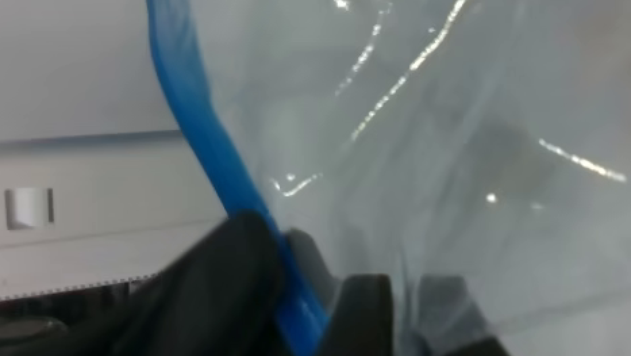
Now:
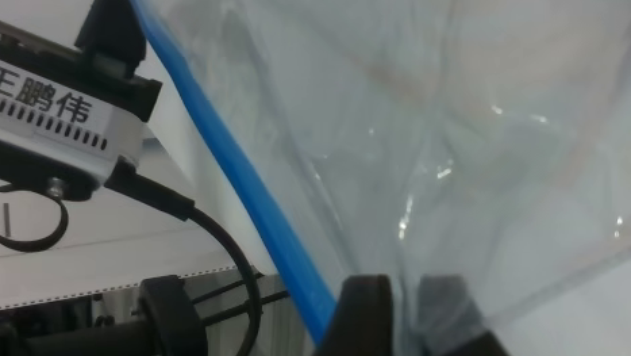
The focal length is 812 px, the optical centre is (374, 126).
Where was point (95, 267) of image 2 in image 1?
[136, 254]
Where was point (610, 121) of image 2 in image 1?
out of view
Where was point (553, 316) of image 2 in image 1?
out of view
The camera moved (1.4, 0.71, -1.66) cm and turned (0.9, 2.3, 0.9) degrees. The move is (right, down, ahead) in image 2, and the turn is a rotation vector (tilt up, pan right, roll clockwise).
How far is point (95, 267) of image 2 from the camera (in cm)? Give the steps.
In image 1: (136, 254)
Lens distortion: small
Corrected for the turn = (136, 254) rotated by (-0.9, -2.3, -0.9) degrees = (102, 273)
Parallax in x = 102 − 95 = 7 px, too small to triangulate
Depth by eye ≈ 147.4 cm
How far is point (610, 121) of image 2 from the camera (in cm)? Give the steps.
In image 1: out of view, so can't triangulate
Depth by eye ≈ 28.5 cm
